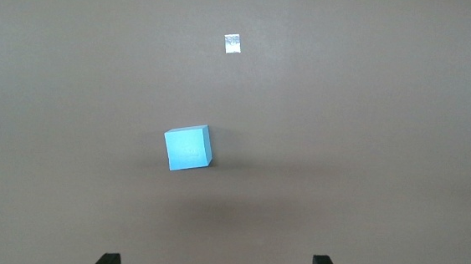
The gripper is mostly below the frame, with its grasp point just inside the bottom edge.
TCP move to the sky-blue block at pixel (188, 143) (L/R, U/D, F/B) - left by 7 cm, up by 3 cm and forward by 34 cm
